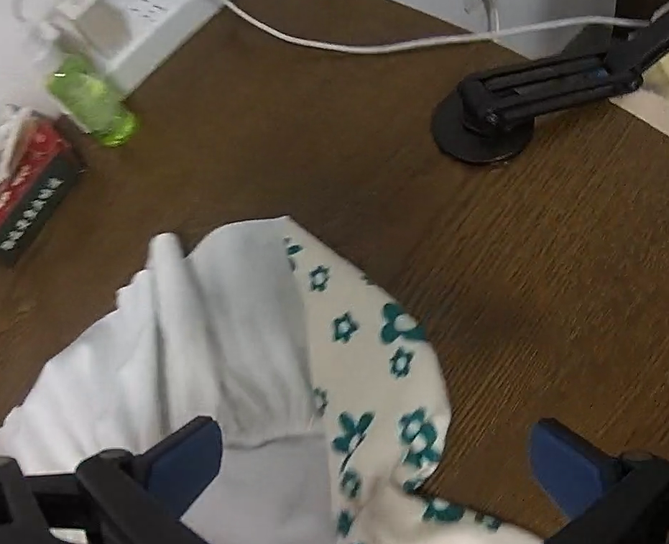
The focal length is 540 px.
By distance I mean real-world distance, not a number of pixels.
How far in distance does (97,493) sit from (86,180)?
1.171 ft

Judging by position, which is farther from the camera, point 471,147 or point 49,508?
point 471,147

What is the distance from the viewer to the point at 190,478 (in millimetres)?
113

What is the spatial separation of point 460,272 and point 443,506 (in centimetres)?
11.4

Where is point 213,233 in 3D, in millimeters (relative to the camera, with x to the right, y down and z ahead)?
(-69, -22, 298)

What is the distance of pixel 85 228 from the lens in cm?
36.2

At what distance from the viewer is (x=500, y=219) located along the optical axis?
0.27m

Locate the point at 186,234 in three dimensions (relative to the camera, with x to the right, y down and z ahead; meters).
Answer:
(-0.093, -0.024, 0.326)

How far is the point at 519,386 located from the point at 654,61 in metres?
0.21

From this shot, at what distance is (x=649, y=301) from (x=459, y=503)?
13.3 centimetres

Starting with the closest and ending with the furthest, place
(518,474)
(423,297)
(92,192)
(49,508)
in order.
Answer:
1. (49,508)
2. (518,474)
3. (423,297)
4. (92,192)

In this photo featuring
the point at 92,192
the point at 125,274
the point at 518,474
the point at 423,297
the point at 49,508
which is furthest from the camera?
the point at 92,192

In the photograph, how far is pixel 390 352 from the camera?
0.23m

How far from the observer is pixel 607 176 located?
255 mm

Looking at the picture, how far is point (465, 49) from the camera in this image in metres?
0.32

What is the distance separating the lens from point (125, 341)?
28.9 centimetres

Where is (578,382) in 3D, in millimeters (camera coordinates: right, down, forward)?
(112, 51, 224)

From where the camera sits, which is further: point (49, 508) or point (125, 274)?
point (125, 274)

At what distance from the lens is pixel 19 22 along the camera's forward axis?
13.60 inches

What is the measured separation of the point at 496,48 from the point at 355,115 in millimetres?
101

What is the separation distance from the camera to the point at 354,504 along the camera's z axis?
0.20 metres

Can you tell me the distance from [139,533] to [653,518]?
0.266 ft
